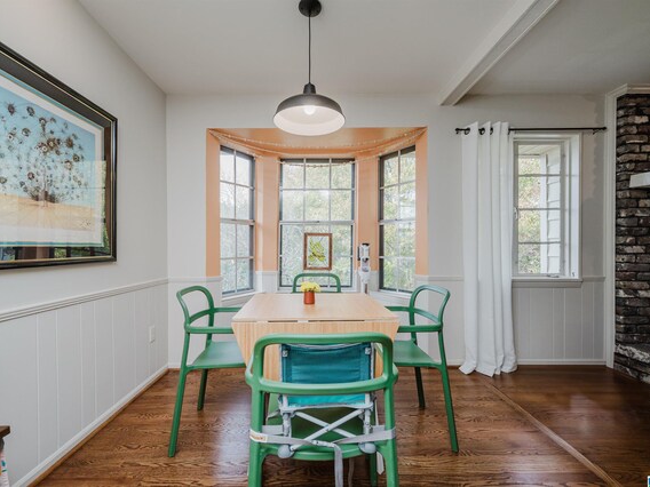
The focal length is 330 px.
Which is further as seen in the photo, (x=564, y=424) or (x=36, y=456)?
(x=564, y=424)

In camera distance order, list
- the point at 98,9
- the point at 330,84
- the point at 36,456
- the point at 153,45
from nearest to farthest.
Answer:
the point at 36,456 < the point at 98,9 < the point at 153,45 < the point at 330,84

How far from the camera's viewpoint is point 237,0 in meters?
1.79

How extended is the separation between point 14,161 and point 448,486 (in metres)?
2.38

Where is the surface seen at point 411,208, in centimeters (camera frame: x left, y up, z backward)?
(-84, 34, -329)

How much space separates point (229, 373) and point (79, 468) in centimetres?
127

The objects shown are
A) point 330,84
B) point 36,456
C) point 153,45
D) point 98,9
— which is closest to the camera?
point 36,456

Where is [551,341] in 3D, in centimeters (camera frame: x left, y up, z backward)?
(-200, -87, -304)

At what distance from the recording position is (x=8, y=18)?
4.44 feet

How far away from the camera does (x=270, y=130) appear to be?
2.94 metres

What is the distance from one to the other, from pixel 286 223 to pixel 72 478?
2.62m

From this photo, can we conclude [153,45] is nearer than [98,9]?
No

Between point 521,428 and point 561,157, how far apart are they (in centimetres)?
237

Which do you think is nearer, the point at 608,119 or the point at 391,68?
the point at 391,68

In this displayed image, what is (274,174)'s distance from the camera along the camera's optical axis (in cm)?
359

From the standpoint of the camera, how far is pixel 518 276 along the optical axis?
3.09 metres

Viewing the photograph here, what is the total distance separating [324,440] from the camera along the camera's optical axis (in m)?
1.12

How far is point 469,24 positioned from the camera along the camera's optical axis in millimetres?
2039

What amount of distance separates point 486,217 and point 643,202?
1.27 m

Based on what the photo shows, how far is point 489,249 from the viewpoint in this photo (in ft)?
9.29

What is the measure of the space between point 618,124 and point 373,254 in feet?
7.80

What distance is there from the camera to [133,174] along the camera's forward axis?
232cm

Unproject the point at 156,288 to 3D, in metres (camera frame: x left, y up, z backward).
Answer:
(1.38, -0.37, -2.64)
